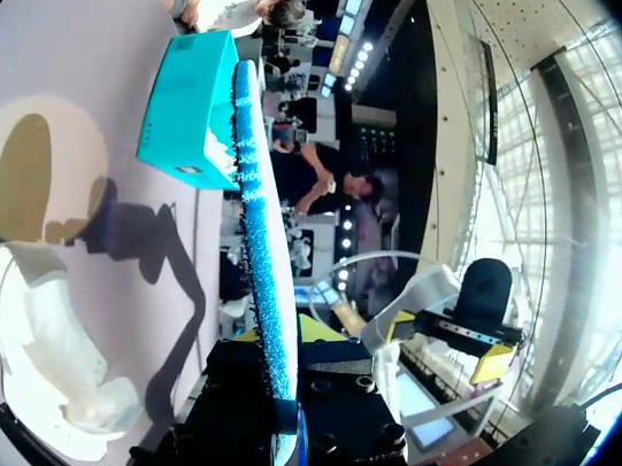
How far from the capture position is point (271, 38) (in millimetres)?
4050

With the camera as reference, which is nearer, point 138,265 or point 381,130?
point 138,265

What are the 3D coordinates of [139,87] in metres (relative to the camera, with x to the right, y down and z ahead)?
(-0.301, -0.258, 0.295)

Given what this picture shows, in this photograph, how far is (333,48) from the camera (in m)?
5.183

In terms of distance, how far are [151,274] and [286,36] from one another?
621.7 cm

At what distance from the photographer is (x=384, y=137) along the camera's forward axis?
238.72 inches

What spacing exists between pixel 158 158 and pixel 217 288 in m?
0.740

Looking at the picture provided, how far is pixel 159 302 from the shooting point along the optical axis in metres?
0.455

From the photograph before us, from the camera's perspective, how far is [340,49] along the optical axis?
5225 mm

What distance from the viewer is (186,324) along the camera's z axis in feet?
2.009

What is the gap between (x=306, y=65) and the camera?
530.3 cm

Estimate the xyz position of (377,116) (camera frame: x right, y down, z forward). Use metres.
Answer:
(1.873, -3.146, 5.935)

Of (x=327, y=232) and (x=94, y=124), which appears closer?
(x=94, y=124)

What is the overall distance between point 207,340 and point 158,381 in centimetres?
42.4

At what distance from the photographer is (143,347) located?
365 mm

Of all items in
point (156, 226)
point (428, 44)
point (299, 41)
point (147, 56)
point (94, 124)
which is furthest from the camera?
point (428, 44)

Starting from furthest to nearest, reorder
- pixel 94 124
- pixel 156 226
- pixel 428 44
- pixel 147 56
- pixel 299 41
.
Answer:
pixel 428 44, pixel 299 41, pixel 156 226, pixel 147 56, pixel 94 124

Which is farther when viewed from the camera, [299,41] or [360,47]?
[360,47]

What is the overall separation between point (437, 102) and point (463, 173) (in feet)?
6.711

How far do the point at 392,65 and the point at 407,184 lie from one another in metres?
3.564

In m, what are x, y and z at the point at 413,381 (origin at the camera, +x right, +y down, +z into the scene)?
(1.617, 2.296, 3.011)

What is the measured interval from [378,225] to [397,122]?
2.893m

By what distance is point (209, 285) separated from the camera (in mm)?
861
